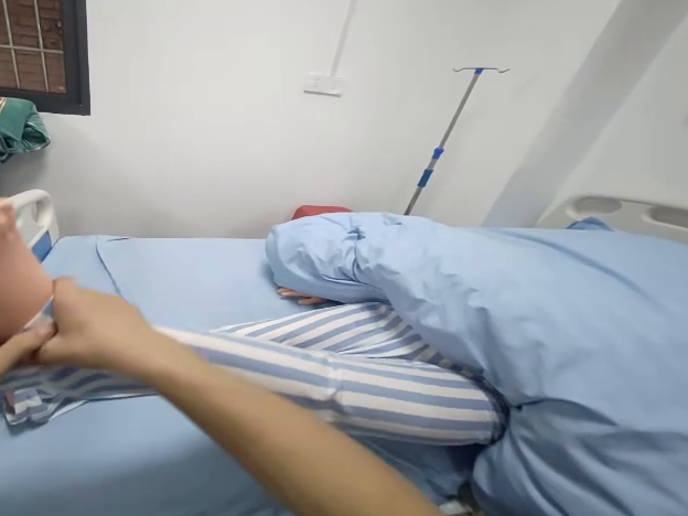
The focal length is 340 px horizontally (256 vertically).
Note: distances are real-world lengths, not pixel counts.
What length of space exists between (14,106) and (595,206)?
2275 millimetres

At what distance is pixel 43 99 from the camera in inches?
38.20

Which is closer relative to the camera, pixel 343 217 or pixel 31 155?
pixel 343 217

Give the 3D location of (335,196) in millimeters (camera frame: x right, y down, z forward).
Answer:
(-39, -391, 1683)

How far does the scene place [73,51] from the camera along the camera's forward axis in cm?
88.8

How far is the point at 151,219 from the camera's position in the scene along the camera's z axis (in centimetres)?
149.6

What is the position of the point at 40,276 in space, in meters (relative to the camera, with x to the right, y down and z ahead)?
(-0.247, 0.026, 0.230)

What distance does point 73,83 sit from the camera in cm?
95.1

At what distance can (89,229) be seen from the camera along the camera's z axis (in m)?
1.426

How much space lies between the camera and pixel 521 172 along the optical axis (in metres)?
1.721

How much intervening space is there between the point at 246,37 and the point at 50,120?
0.930 metres

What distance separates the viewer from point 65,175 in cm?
120.9

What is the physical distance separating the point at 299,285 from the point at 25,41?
230.1 centimetres

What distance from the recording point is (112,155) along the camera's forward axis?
1230 mm

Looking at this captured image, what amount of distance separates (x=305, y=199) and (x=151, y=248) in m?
0.860

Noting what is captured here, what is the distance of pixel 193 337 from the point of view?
33.8 cm

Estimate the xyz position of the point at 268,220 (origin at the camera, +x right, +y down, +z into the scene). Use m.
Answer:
(-0.362, -0.241, 1.671)

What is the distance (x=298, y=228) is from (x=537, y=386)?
58.6 centimetres

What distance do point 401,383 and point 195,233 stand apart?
4.549 ft
